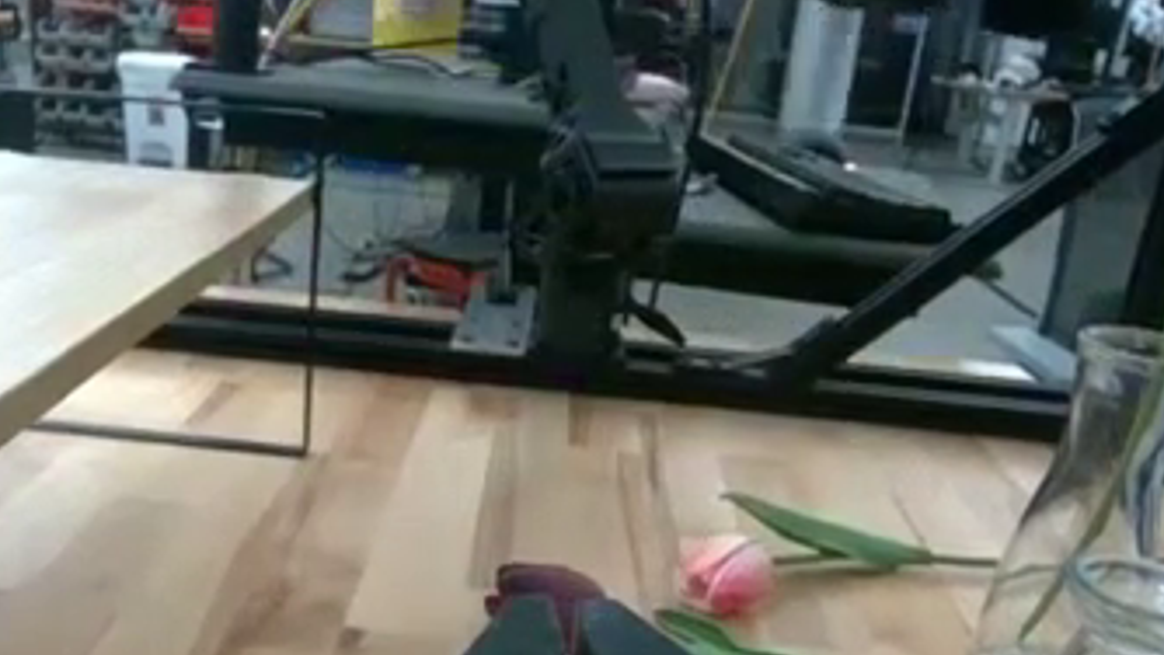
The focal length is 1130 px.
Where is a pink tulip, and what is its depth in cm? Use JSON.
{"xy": [723, 562], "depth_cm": 48.3}
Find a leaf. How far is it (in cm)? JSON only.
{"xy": [799, 527], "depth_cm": 55.0}
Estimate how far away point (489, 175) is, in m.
0.967
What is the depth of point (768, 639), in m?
0.476
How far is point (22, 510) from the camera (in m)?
0.528
